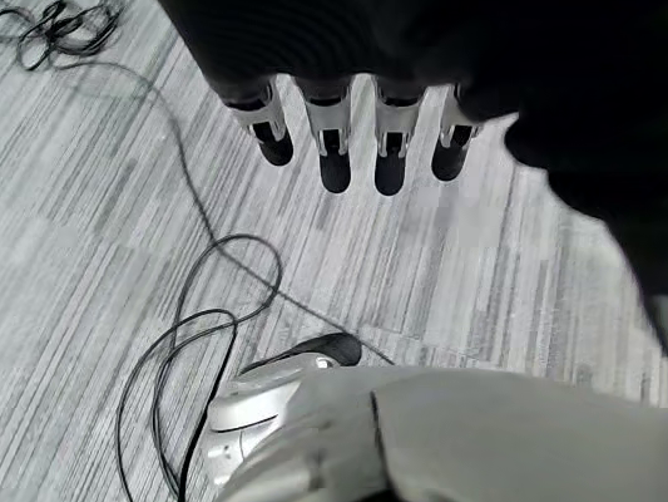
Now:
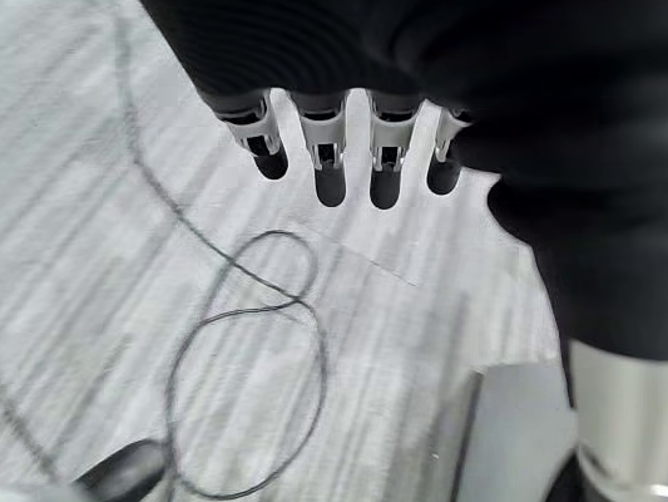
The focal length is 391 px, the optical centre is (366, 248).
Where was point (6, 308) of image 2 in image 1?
[122, 493]
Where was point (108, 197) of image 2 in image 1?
[193, 357]
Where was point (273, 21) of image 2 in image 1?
on the gripper
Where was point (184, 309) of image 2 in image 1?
hidden
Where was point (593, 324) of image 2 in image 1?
on the gripper
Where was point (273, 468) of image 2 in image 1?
out of view
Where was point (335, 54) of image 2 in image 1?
on the gripper
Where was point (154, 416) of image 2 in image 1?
out of view
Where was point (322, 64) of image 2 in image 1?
on the gripper
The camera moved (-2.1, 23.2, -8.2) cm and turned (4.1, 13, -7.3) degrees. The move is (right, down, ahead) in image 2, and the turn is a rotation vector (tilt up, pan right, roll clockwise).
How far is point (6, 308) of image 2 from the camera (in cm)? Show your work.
In image 1: (122, 493)
Lens distortion: small
Corrected for the turn = (122, 493) rotated by (-4.1, -13, 7.3) degrees = (-87, 545)
Disparity in y = 545 − 308 = 237 px
Pixels from centre = 545 − 248 = 297 px
Depth = (focal length × move down − pixels from centre × move ahead) / disparity = (391 × 23.2 − 297 × (-8.2)) / 237 = (9071.2 − (-2435.4)) / 237 = 11506.6 / 237 = 48.6 cm
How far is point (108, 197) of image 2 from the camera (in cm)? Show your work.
In image 1: (193, 357)
Lens distortion: small
Corrected for the turn = (193, 357) rotated by (-4.1, -13, 7.3) degrees = (49, 373)
Disparity in y = 373 − 197 = 176 px
Pixels from centre = 373 − 248 = 125 px
Depth = (focal length × move down − pixels from centre × move ahead) / disparity = (391 × 23.2 − 125 × (-8.2)) / 176 = (9071.2 − (-1025)) / 176 = 10096.2 / 176 = 57.4 cm
